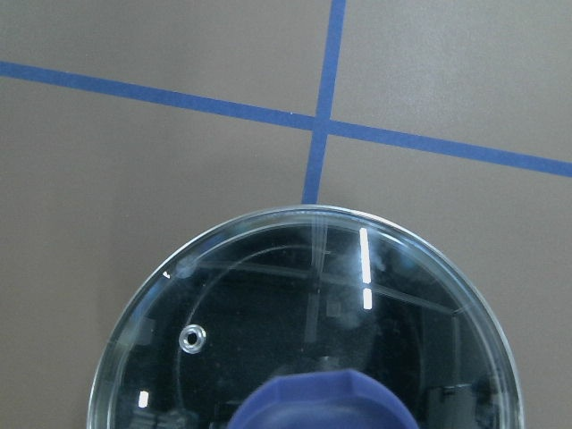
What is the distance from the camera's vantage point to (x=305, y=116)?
0.911ft

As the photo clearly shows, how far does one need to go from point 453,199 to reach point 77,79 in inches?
10.31

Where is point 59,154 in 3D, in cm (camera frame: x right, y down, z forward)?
(-14.7, -4.0, 26.9)

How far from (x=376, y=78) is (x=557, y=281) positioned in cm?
17.9

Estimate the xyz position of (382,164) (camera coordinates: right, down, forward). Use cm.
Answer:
(6.4, -3.5, 27.5)

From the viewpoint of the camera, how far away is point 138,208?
266 millimetres

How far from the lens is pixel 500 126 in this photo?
0.922ft

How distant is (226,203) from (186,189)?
0.028 metres

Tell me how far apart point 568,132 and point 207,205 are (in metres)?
0.249

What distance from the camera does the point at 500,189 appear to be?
10.86 inches

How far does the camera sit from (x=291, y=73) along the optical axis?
0.281m

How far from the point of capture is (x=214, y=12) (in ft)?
0.933

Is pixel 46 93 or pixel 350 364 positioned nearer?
pixel 350 364

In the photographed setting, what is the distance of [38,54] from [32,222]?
0.372 ft

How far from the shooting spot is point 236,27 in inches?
11.16

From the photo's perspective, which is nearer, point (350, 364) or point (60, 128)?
point (350, 364)

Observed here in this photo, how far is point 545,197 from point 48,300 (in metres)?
0.328

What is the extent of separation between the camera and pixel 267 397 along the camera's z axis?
14.2cm

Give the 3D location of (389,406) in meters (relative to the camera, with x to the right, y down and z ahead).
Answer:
(0.038, 0.070, 0.152)

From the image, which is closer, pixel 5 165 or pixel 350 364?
pixel 350 364

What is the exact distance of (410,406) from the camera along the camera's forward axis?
0.232m
